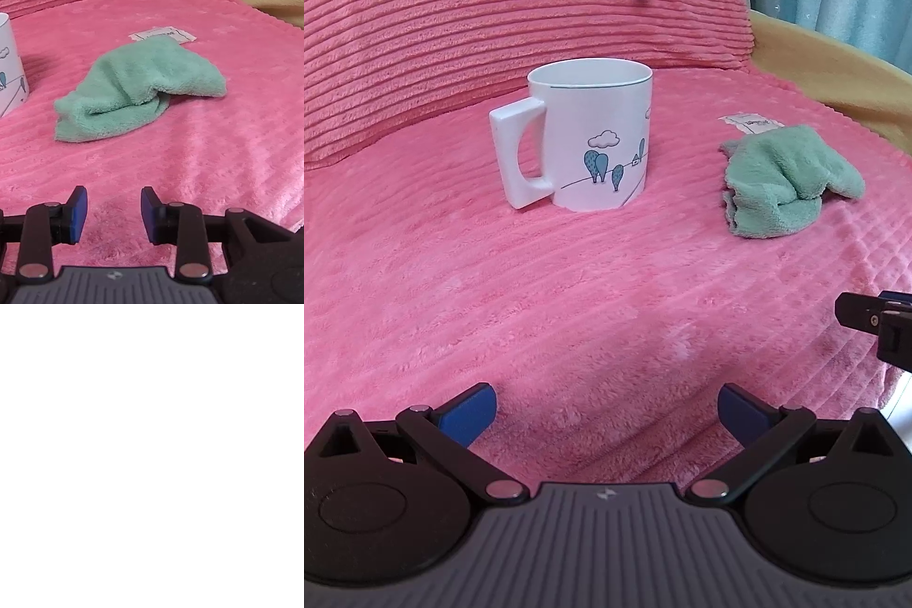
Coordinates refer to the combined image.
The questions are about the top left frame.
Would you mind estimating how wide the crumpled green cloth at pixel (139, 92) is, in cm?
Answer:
Roughly 8.1 cm.
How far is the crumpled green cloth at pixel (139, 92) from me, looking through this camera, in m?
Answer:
About 0.248 m.
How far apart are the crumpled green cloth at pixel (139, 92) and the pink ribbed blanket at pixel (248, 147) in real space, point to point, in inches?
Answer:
Close to 4.5 in.
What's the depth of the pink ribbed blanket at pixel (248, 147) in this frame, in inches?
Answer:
Roughly 9.2 in from the viewpoint.
